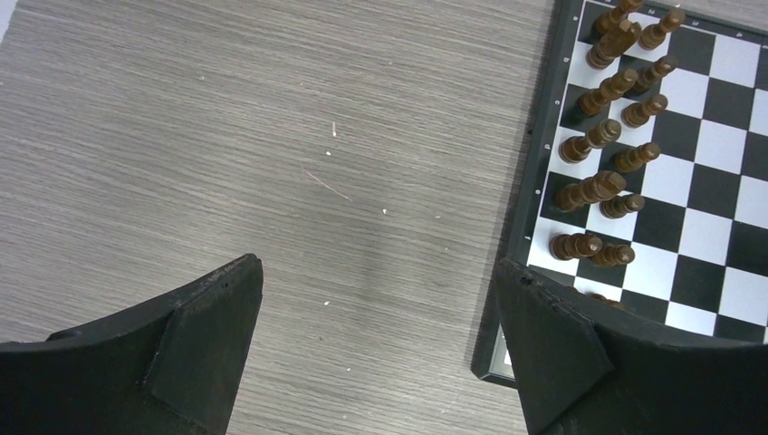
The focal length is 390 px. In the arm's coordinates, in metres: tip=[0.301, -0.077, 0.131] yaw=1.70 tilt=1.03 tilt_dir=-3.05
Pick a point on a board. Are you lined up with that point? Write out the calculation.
Board: at (692, 285)
Going straight down, the gripper lands at: (370, 273)
Error right in the image: about 0.208 m
Error up in the image: about -0.009 m
Image right, in the arm's axes = (cos(yaw), sin(yaw)) = (cos(1.70), sin(1.70)) = (-0.129, 0.992)
Image up, in the arm's axes = (-sin(yaw), cos(yaw)) = (-0.992, -0.129)
Move = error right * image right + error up * image up = 0.208 * (-0.129, 0.992) + (-0.009) * (-0.992, -0.129) = (-0.018, 0.207) m
New position = tip + move = (0.301, -0.077) + (-0.018, 0.207) = (0.283, 0.130) m
Distance to move = sqrt((-0.018)^2 + 0.207^2) = 0.208 m
Lined up (within 0.02 m)? 0.208 >= 0.02, so no
